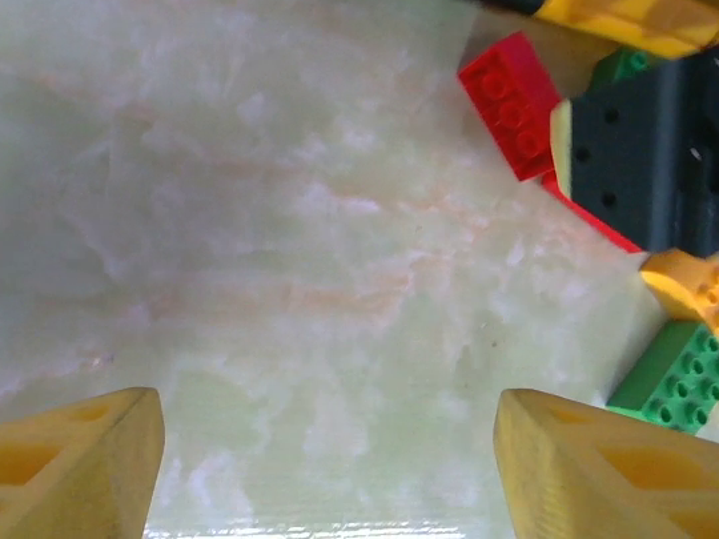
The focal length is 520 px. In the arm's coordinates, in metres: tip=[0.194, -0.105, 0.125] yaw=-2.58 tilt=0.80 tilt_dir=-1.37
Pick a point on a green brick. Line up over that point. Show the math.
Green brick: pixel (682, 373)
Spot straight below the gripper: (225, 359)
Gap right in the image ≈ 0.217 m
Gap up in the image ≈ -0.005 m
Image right, in the arm's axes = (cos(yaw), sin(yaw)) = (cos(-2.58), sin(-2.58)) = (-0.846, -0.533)
Image up, in the arm's axes = (-sin(yaw), cos(yaw)) = (0.533, -0.846)
Move = gap right * image right + gap up * image up = 0.217 * (-0.846, -0.533) + (-0.005) * (0.533, -0.846) = (-0.186, -0.111) m
Goal = tip + move = (0.194, -0.105) + (-0.186, -0.111) = (0.008, -0.216) m
Length of the move = sqrt((-0.186)^2 + (-0.111)^2) = 0.217 m
Already lined up (within 0.02 m)? 0.217 >= 0.02, so no
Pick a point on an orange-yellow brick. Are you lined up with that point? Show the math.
Orange-yellow brick: pixel (695, 293)
Spot straight below the gripper: (225, 359)
Gap right in the image ≈ 0.232 m
Gap up in the image ≈ 0.033 m
Image right, in the arm's axes = (cos(yaw), sin(yaw)) = (cos(-2.58), sin(-2.58)) = (-0.846, -0.533)
Image up, in the arm's axes = (-sin(yaw), cos(yaw)) = (0.533, -0.846)
Move = gap right * image right + gap up * image up = 0.232 * (-0.846, -0.533) + 0.033 * (0.533, -0.846) = (-0.179, -0.152) m
Goal = tip + move = (0.194, -0.105) + (-0.179, -0.152) = (0.015, -0.257) m
Length of the move = sqrt((-0.179)^2 + (-0.152)^2) = 0.235 m
Lined up (within 0.02 m)? 0.235 >= 0.02, so no
